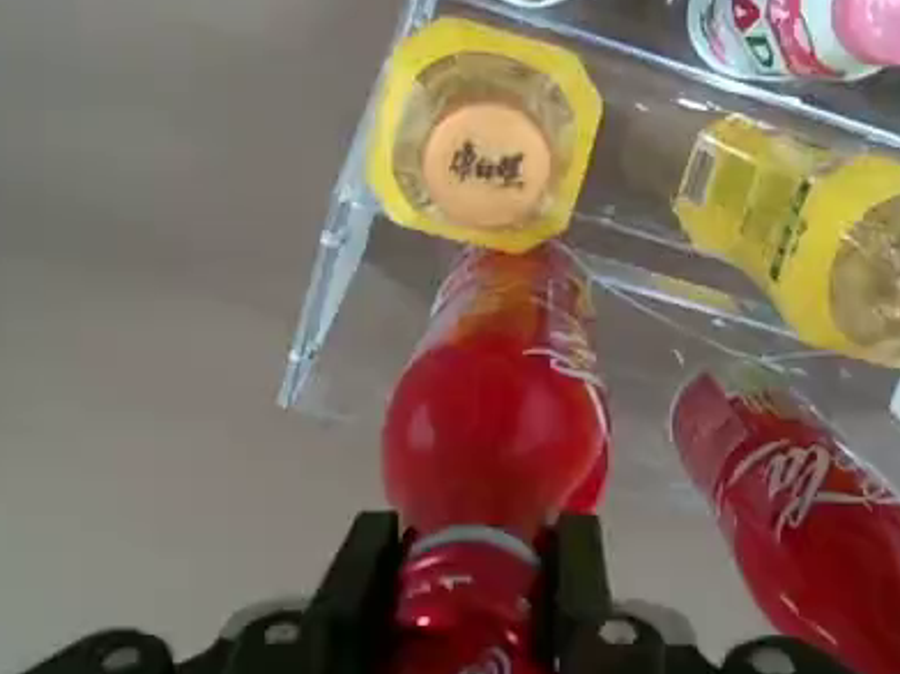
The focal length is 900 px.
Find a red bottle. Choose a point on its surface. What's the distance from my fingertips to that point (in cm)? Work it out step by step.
Where the fingertips would meet: pixel (479, 560), depth ≈ 15.6 cm
Red bottle: pixel (493, 419), depth ≈ 17.7 cm
Forward = object depth − fingertip depth = 17.7 − 15.6 = 2.1 cm
Right of the fingertips ≈ 0.2 cm
Down from the fingertips ≈ -2.1 cm
Straight-line distance = √(forward² + right² + down²) = √(2.1² + 0.2² + (-2.1)²) = 3.0 cm
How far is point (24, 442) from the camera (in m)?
0.541
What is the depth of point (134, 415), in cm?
54.0
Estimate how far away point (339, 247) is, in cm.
30.4
